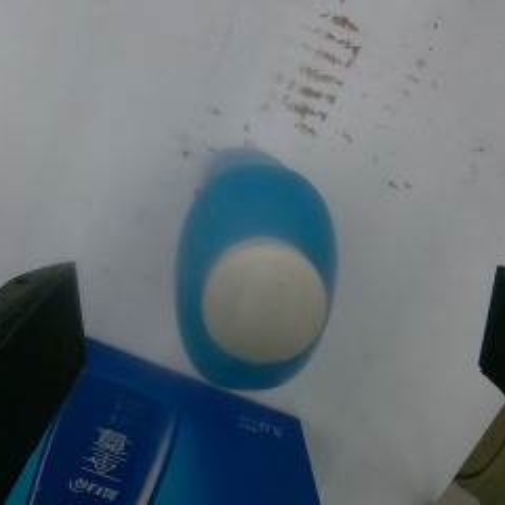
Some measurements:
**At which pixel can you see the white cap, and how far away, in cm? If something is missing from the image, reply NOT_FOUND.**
(264, 299), 11.6 centimeters

